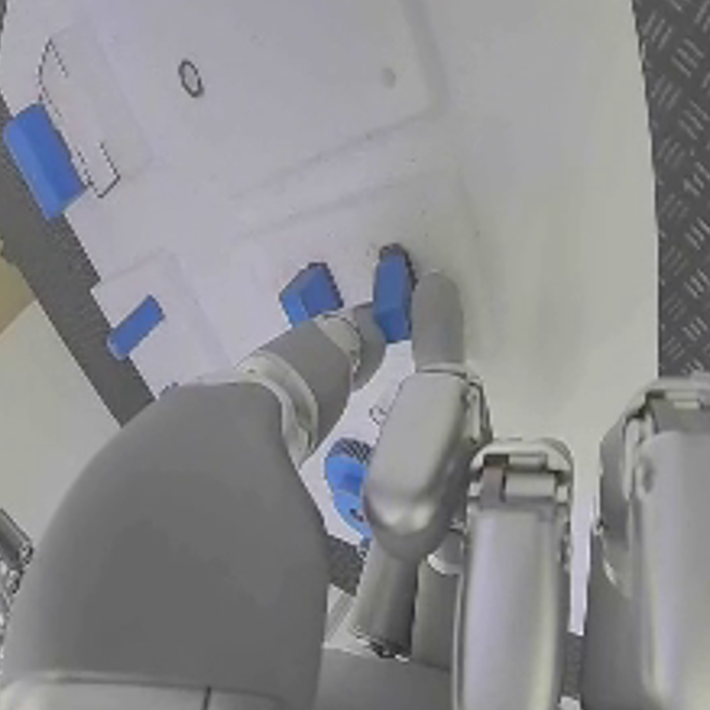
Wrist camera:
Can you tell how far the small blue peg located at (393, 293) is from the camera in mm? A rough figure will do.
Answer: 129 mm.
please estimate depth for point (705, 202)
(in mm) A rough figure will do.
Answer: 87 mm.
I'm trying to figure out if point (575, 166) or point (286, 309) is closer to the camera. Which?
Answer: Point (575, 166).
